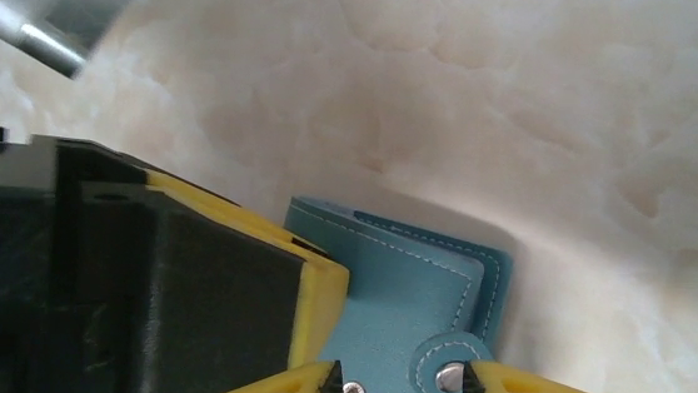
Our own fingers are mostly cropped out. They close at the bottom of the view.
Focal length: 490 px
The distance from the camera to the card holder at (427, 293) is 0.147 m.
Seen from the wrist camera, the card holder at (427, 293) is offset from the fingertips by 0.008 m to the right.
